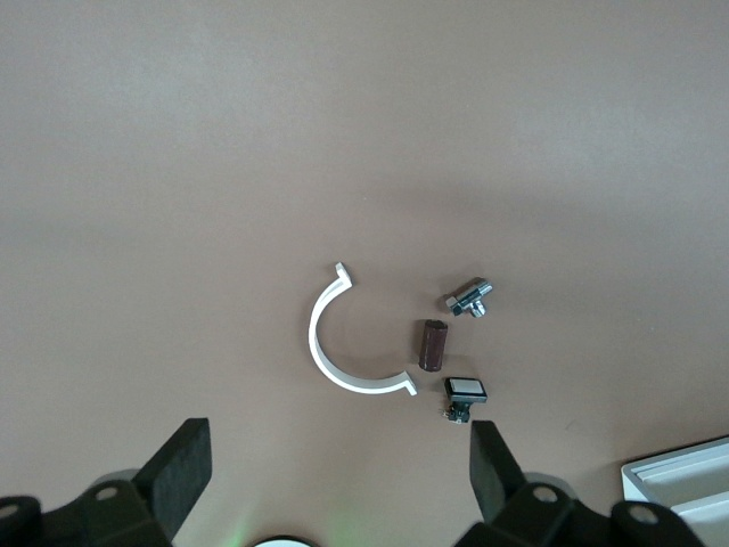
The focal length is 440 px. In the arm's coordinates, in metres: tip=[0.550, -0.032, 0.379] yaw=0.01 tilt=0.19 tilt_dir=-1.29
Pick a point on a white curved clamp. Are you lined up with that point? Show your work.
White curved clamp: at (345, 381)
Going straight down, the gripper lands at: (342, 244)
Gap right in the picture ≈ -0.002 m
Gap up in the picture ≈ -0.178 m
Picture right, in the arm's axes = (cos(yaw), sin(yaw)) = (cos(0.01), sin(0.01)) = (1.000, 0.010)
Picture up, in the arm's axes = (-sin(yaw), cos(yaw)) = (-0.010, 1.000)
Move = gap right × picture right + gap up × picture up = -0.002 × (1.000, 0.010) + (-0.178) × (-0.010, 1.000) = (0.000, -0.178) m
New position = tip + move = (0.550, -0.032) + (0.000, -0.178) = (0.550, -0.210) m
Length of the move = √(0.000² + (-0.178)²) = 0.178 m
Lined up (within 0.02 m)? 0.178 ≥ 0.02, so no
